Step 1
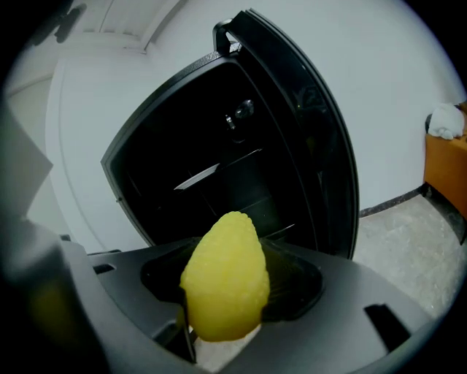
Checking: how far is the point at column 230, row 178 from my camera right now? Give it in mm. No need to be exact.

468

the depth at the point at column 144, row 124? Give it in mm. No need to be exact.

151

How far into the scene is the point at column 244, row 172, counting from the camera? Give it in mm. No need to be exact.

455

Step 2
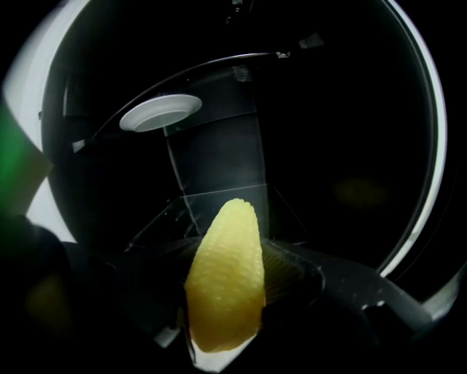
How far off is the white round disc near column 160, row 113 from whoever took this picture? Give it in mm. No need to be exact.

151

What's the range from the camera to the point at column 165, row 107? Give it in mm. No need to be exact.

147

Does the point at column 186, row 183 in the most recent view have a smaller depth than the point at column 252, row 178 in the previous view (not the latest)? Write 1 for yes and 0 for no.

1

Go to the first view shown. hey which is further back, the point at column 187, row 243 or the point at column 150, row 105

point at column 150, row 105

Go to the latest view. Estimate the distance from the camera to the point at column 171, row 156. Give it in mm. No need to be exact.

323

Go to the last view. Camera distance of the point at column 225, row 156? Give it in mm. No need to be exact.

313

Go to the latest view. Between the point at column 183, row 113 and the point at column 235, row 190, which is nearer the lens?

point at column 183, row 113

